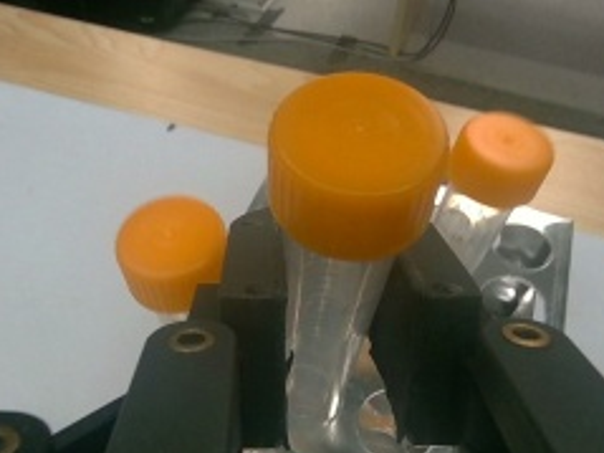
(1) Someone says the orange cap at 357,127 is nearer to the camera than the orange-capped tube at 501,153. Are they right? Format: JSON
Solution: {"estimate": "yes"}
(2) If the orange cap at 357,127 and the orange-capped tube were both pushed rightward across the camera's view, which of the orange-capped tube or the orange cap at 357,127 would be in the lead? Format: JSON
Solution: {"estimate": "the orange-capped tube"}
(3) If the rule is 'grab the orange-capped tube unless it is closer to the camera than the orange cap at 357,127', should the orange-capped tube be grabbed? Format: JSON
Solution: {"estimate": "yes"}
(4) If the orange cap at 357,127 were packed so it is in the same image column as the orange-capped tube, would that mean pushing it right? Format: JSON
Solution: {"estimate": "yes"}
